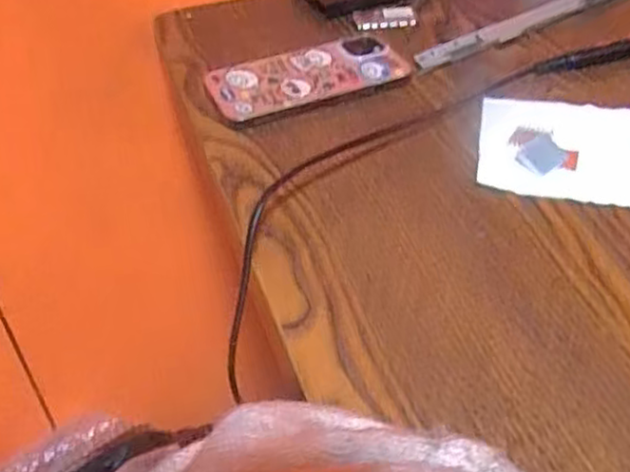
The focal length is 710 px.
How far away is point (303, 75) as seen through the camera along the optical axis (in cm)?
49.4

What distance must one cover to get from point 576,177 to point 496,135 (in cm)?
5.4

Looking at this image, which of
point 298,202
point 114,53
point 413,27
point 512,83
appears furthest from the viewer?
point 114,53

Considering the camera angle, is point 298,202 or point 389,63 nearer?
point 298,202

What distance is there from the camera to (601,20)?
54.1 cm

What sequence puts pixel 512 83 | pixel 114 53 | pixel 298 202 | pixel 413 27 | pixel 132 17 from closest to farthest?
pixel 298 202
pixel 512 83
pixel 413 27
pixel 132 17
pixel 114 53

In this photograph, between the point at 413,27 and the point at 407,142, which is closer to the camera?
the point at 407,142

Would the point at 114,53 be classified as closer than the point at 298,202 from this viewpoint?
No

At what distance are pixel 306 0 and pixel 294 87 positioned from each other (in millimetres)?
181

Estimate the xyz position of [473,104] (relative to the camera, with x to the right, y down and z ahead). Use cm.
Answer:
(10.6, -8.8, 46.5)

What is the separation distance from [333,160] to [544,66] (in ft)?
0.577

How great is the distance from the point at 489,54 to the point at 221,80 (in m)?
0.200

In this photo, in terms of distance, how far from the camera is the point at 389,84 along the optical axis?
485 millimetres

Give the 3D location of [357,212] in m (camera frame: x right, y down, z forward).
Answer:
(0.025, -0.014, 0.411)

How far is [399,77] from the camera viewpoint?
0.487 metres

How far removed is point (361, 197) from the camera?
0.418 meters

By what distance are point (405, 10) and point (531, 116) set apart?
163mm

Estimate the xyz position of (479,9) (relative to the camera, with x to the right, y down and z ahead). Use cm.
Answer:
(13.7, -18.8, 57.4)

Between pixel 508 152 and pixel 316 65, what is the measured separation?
15.7 centimetres

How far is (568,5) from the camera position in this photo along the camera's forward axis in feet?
1.766

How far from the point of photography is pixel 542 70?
1.600 feet

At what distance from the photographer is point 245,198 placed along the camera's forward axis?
0.426 metres

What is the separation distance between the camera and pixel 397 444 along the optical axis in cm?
12.7
